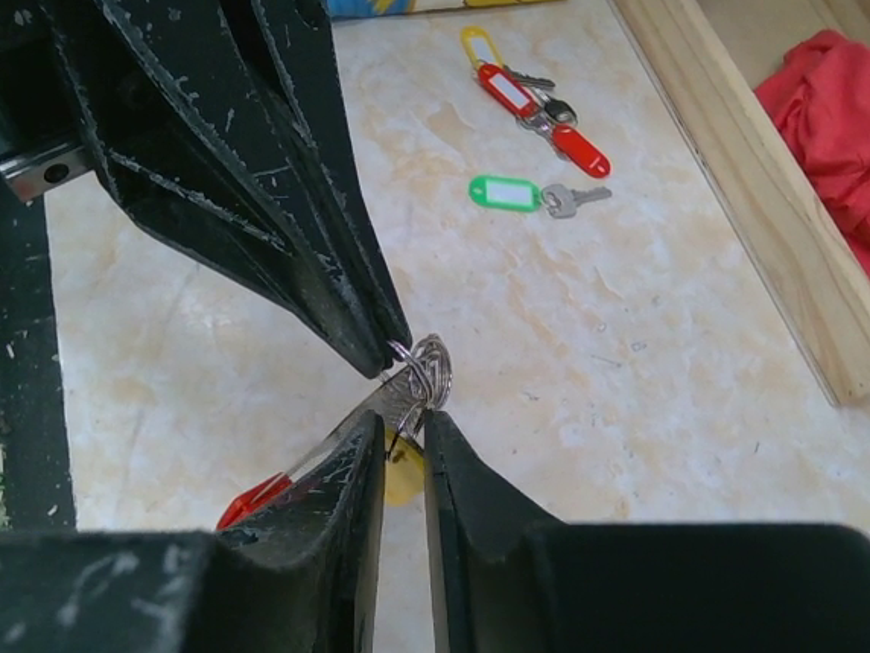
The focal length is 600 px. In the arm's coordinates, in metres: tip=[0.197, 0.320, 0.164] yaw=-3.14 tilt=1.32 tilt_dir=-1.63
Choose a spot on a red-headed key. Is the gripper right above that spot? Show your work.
Red-headed key: pixel (569, 142)
Where the gripper would land: (334, 517)
Error right in the image ~ 0.142 m
Error up in the image ~ 0.253 m
Image right, in the arm's axes = (cos(yaw), sin(yaw)) = (cos(-3.14), sin(-3.14)) = (-1.000, -0.002)
Image up, in the arm's axes = (-sin(yaw), cos(yaw)) = (0.002, -1.000)
Move = error right * image right + error up * image up = 0.142 * (-1.000, -0.002) + 0.253 * (0.002, -1.000) = (-0.141, -0.253) m
New position = tip + move = (0.197, 0.320) + (-0.141, -0.253) = (0.056, 0.067) m
Distance to move = sqrt((-0.141)**2 + (-0.253)**2) = 0.290 m
Lined up (within 0.02 m)? 0.290 >= 0.02, so no
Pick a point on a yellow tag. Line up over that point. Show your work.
Yellow tag: pixel (478, 46)
Where the gripper would land: (334, 517)
Error right in the image ~ 0.080 m
Error up in the image ~ 0.331 m
Image right, in the arm's axes = (cos(yaw), sin(yaw)) = (cos(-3.14), sin(-3.14)) = (-1.000, -0.002)
Image up, in the arm's axes = (-sin(yaw), cos(yaw)) = (0.002, -1.000)
Move = error right * image right + error up * image up = 0.080 * (-1.000, -0.002) + 0.331 * (0.002, -1.000) = (-0.079, -0.331) m
New position = tip + move = (0.197, 0.320) + (-0.079, -0.331) = (0.118, -0.011) m
Distance to move = sqrt((-0.079)**2 + (-0.331)**2) = 0.340 m
Lined up before moving (within 0.02 m)? 0.340 >= 0.02, so no
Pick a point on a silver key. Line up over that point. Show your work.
Silver key: pixel (563, 200)
Where the gripper would land: (334, 517)
Error right in the image ~ 0.135 m
Error up in the image ~ 0.207 m
Image right, in the arm's axes = (cos(yaw), sin(yaw)) = (cos(-3.14), sin(-3.14)) = (-1.000, -0.002)
Image up, in the arm's axes = (-sin(yaw), cos(yaw)) = (0.002, -1.000)
Move = error right * image right + error up * image up = 0.135 * (-1.000, -0.002) + 0.207 * (0.002, -1.000) = (-0.135, -0.207) m
New position = tip + move = (0.197, 0.320) + (-0.135, -0.207) = (0.062, 0.113) m
Distance to move = sqrt((-0.135)**2 + (-0.207)**2) = 0.247 m
Lined up before moving (within 0.02 m)? 0.247 >= 0.02, so no
